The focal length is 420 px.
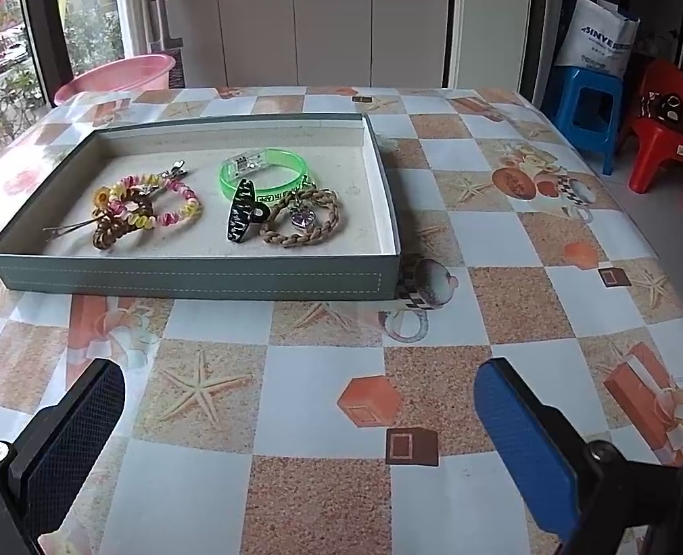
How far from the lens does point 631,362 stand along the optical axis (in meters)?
0.214

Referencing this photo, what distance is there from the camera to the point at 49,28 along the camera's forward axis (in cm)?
86.2

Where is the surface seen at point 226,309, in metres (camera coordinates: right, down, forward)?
(-0.070, 0.020, 0.246)

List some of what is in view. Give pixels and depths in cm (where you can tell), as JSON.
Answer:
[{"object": "brown spiral tie", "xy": [113, 230]}, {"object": "metal hair clip", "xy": [69, 226], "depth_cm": 27.9}, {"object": "green bangle", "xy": [265, 175]}, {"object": "braided brown bracelet", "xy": [301, 219]}, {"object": "shallow grey-green tray", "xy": [201, 282], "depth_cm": 23.8}]

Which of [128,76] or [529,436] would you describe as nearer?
[529,436]

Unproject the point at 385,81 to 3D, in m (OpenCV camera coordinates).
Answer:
(0.185, -0.763, 1.501)

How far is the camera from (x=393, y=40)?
1.373 m

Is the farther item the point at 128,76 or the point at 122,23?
the point at 122,23

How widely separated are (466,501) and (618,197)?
1.724 metres

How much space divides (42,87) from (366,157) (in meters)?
1.248

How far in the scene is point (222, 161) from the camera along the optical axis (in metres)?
0.369

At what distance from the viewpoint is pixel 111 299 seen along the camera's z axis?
0.246 meters

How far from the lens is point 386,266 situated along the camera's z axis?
23.5 centimetres

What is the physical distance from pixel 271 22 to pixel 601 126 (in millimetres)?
1436

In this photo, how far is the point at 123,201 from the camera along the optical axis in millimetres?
296

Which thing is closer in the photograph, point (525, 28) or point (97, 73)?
point (97, 73)

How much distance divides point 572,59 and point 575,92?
0.132 meters

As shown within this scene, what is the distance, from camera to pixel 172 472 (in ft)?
0.556
